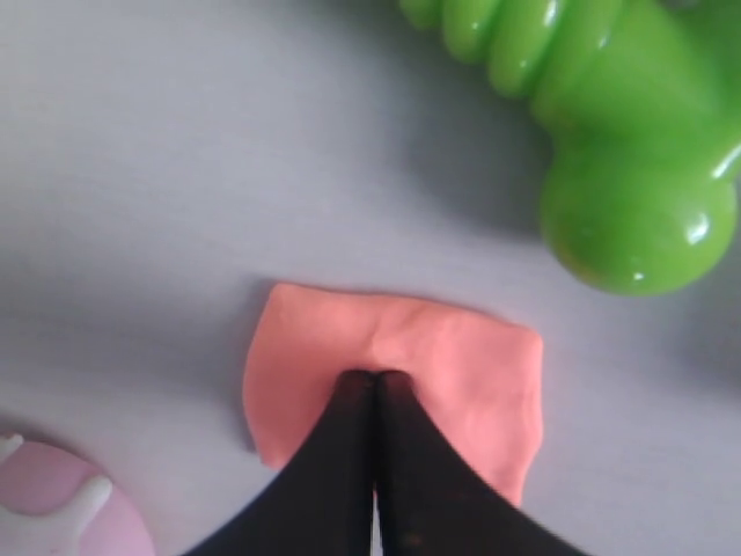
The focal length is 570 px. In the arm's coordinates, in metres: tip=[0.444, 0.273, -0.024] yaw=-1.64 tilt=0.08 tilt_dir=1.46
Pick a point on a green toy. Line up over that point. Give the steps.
Green toy: at (631, 81)
Spot straight below the gripper: (375, 415)
Error right in the image ≈ 0.031 m
Error up in the image ≈ 0.069 m
Image right, in the arm's axes = (cos(yaw), sin(yaw)) = (cos(-1.64), sin(-1.64)) = (-0.069, -0.998)
Image up, in the arm's axes = (-sin(yaw), cos(yaw)) = (0.998, -0.069)
Move = error right × image right + error up × image up = 0.031 × (-0.069, -0.998) + 0.069 × (0.998, -0.069) = (0.067, -0.036) m
Goal = tip + move = (0.444, 0.273) + (0.067, -0.036) = (0.511, 0.237) m
Length of the move = √(0.067² + (-0.036)²) = 0.076 m
Lined up before the move (within 0.02 m)? 0.076 ≥ 0.02, so no
